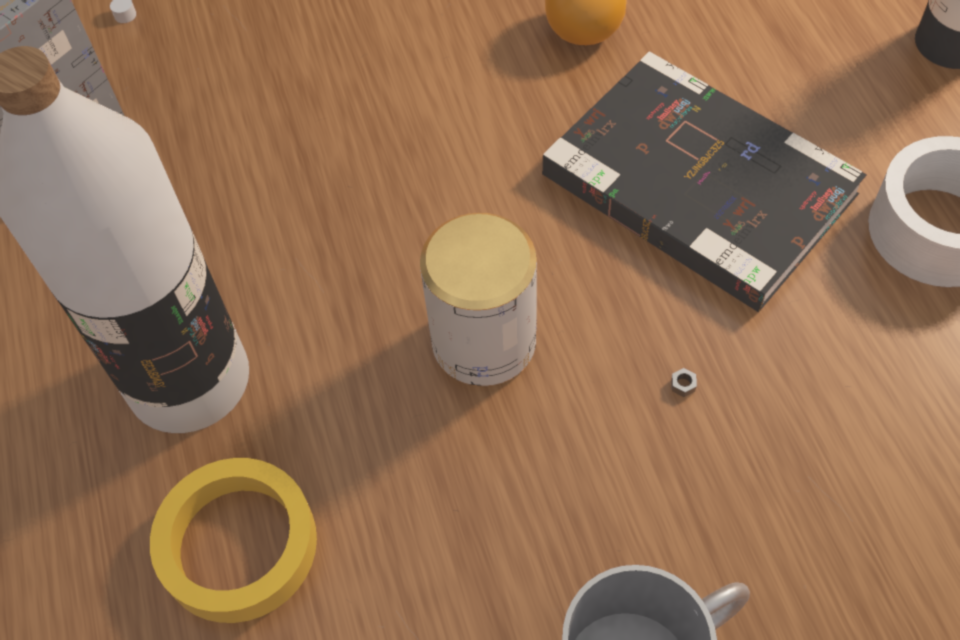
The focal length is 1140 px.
Q: How much more distant from the viewpoint is the cap at (123, 10) than the mug at (648, 607)?
Options: 11.6 inches | 20.4 inches | 6.6 inches | 35.7 inches
A: 11.6 inches
Q: Tell me the distance from the camera to the can at (480, 297).
Options: 178.3 inches | 95.7 inches | 27.6 inches | 51.4 inches
A: 27.6 inches
Q: Could you check if the point at (482, 268) is closer to the camera than 50 inches?
Options: No | Yes
A: Yes
